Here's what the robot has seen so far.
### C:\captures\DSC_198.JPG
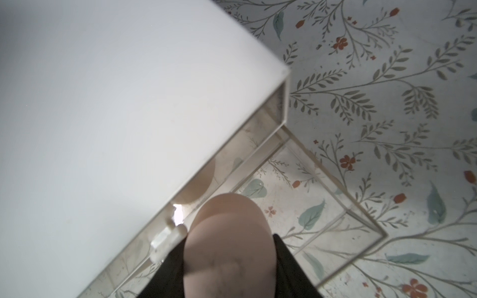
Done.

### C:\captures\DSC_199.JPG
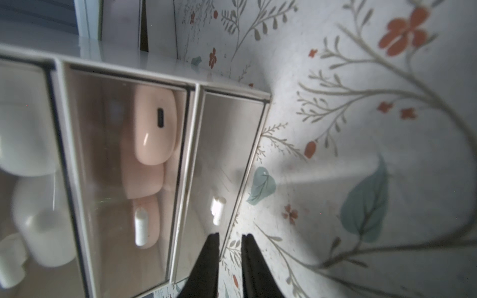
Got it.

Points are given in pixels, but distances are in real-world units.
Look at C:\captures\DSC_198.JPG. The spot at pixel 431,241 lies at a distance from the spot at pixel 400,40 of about 6.6 inches.
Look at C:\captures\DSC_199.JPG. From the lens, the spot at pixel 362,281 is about 2.9 inches away.
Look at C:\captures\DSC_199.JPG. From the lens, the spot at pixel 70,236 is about 3.2 inches away.
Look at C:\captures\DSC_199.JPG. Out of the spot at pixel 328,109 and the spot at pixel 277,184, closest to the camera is the spot at pixel 328,109.
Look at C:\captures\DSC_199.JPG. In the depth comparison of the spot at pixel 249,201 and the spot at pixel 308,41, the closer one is the spot at pixel 308,41.
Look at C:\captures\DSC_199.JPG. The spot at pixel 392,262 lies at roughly 2.6 inches from the camera.
